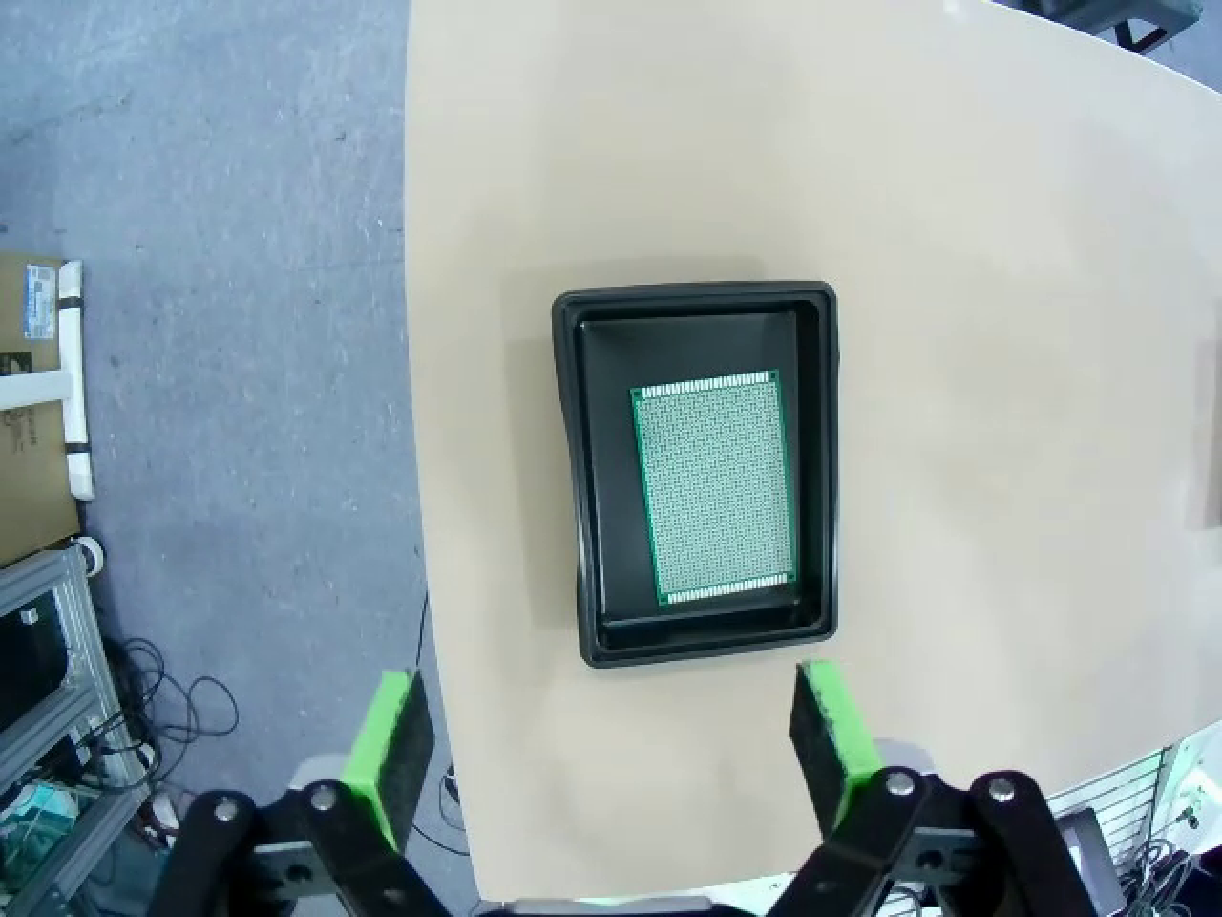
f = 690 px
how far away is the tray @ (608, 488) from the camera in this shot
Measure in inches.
14.0 in
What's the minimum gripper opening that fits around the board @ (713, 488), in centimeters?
7.8 cm
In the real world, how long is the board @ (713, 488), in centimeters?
11.8 cm
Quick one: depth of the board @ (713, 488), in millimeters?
361 mm
